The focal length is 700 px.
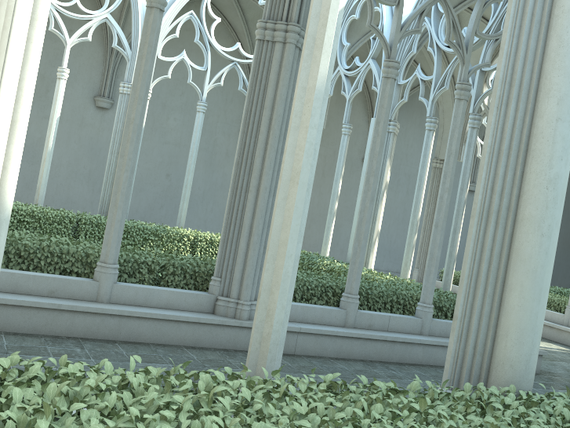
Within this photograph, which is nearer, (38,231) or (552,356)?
(552,356)

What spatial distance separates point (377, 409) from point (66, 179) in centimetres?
1813

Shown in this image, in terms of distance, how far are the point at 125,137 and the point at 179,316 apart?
2161mm

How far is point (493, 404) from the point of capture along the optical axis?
378 centimetres

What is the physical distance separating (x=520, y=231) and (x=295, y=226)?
5.06ft

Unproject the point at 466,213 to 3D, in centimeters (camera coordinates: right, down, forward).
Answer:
(685, -3, 2613)

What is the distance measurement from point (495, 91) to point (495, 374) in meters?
1.83

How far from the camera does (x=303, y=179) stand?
12.8 ft

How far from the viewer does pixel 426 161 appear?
13.4 metres

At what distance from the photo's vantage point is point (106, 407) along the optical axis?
108 inches

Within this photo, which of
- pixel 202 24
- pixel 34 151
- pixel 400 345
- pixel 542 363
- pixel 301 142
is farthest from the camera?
pixel 34 151

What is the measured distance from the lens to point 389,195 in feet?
80.8

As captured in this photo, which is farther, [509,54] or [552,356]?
[552,356]

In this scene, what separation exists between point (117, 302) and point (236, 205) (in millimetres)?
1828

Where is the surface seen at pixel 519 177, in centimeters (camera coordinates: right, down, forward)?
(152, -24, 447)

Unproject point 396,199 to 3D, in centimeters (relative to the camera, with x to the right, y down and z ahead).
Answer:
(398, -53, 2477)

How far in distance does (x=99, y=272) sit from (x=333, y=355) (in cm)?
317

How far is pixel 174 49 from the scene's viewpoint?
21.0 meters

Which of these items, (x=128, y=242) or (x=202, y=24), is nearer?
(x=128, y=242)

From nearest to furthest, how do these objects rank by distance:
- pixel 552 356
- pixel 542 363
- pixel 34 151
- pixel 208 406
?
pixel 208 406 → pixel 542 363 → pixel 552 356 → pixel 34 151

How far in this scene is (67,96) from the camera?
19.9 metres

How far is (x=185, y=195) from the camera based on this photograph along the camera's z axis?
1716 cm

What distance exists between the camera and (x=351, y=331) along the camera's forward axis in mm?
9228
